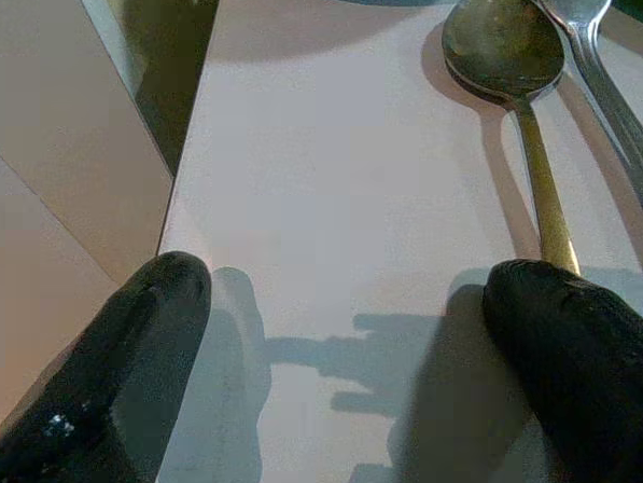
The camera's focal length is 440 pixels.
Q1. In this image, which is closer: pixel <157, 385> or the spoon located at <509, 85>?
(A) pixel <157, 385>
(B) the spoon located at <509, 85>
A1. (A)

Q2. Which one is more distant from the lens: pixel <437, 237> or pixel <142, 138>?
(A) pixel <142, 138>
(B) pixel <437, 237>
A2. (A)

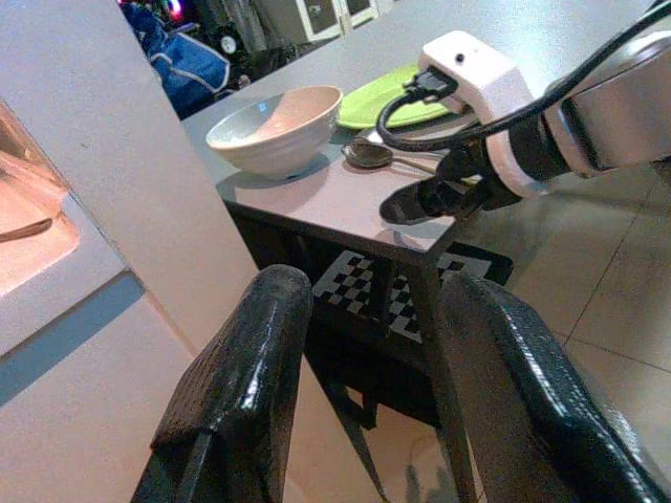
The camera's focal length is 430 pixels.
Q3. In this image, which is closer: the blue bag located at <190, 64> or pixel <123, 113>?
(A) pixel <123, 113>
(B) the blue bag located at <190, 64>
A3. (A)

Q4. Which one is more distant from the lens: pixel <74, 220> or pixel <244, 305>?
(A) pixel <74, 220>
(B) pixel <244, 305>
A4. (A)

